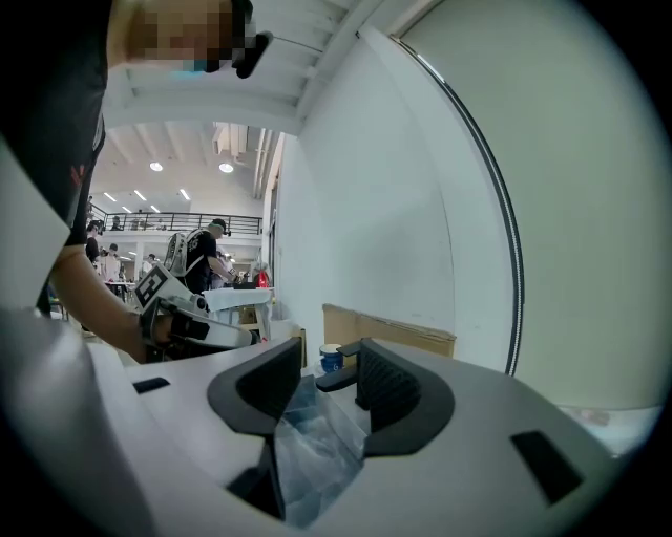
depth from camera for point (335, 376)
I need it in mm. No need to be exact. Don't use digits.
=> two hundred ninety-four millimetres
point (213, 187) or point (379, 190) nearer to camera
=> point (379, 190)
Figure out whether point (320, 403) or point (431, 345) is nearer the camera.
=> point (431, 345)
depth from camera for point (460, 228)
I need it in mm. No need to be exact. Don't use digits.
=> two hundred fifty-three millimetres
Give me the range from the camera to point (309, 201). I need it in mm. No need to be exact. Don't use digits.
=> one thousand one hundred eight millimetres
